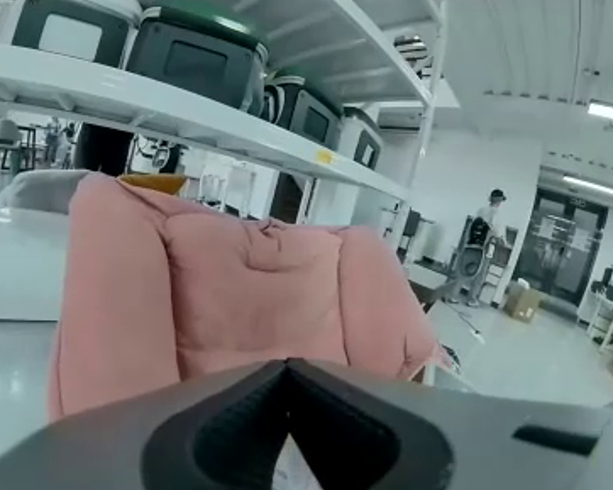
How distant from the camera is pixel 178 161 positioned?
4235mm

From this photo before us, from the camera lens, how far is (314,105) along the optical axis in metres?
0.693

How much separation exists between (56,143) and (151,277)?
556.1 cm

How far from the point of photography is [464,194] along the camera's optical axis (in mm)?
4023

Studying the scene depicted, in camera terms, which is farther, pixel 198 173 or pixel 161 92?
pixel 198 173

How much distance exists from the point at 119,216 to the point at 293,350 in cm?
35.7

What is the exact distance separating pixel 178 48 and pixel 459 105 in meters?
3.771

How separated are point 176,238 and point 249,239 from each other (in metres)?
0.115

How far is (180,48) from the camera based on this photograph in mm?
394

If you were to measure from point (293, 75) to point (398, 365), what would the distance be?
0.767 meters

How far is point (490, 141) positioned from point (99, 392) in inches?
203.87

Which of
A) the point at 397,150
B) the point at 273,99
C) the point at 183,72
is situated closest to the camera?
the point at 183,72

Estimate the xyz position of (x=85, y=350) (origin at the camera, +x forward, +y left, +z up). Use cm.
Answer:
(17.8, 19.9, -10.1)

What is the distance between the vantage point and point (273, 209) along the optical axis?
137.82 inches

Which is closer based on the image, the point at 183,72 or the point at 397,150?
the point at 183,72

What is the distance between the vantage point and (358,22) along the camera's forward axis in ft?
1.824

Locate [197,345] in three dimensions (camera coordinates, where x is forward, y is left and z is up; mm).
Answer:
(328, 150, -142)

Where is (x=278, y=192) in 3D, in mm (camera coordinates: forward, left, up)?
(3432, 377, 720)

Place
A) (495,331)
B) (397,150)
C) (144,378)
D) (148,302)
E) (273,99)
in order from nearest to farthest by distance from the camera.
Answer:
1. (144,378)
2. (148,302)
3. (273,99)
4. (495,331)
5. (397,150)

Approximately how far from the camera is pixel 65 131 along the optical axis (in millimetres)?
3211

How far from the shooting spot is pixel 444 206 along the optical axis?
4.228 metres

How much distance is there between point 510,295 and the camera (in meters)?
3.592

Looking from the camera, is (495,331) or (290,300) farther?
(495,331)
